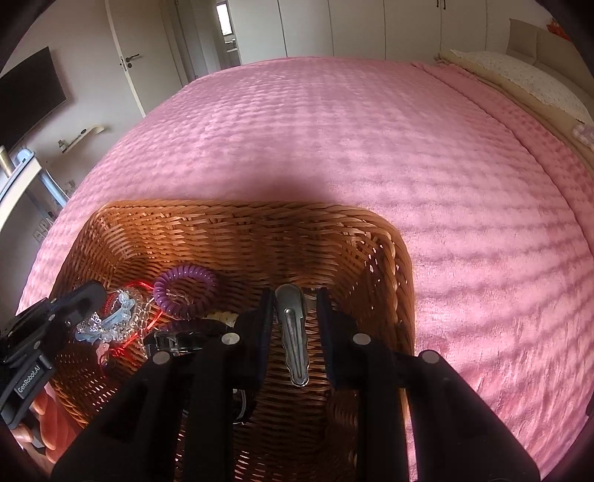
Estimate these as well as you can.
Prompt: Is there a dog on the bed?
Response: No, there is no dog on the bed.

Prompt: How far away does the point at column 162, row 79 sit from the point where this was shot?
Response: 160.9 centimetres

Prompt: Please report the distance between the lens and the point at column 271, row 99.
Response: 42.8 centimetres

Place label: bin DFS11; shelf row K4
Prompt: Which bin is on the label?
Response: Bin DFS11

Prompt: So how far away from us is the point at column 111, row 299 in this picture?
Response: 15.6 centimetres

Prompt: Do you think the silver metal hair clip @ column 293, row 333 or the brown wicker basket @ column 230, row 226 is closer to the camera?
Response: the silver metal hair clip

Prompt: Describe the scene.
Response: A wicker basket holding small accessories sits on a bed with a textured pink cover, and a black gripper reaches over it. Behind the bed are pale cupboards and a white door, with a dark screen on the wall to the left.

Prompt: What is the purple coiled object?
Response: It is a spiral hair tie.

